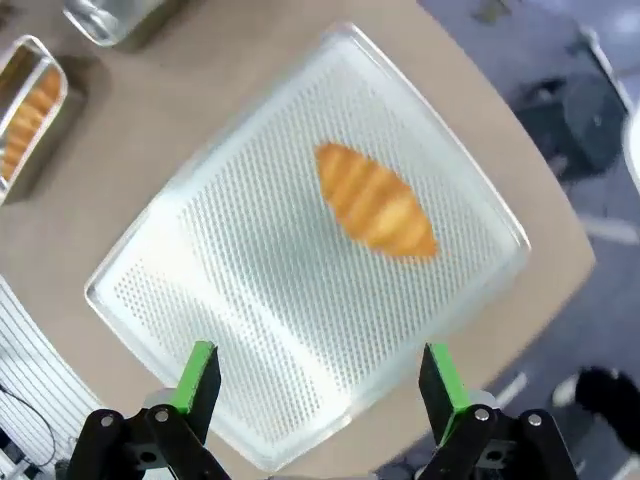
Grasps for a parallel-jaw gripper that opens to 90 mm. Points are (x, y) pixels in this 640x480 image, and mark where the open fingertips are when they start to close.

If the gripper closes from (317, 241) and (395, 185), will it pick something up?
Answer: No

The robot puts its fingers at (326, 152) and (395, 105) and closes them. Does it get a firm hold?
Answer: No

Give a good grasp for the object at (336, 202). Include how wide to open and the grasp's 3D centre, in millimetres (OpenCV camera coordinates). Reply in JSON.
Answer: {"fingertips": [[333, 233], [410, 177]], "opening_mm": 90, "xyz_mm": [48, -38, 334]}

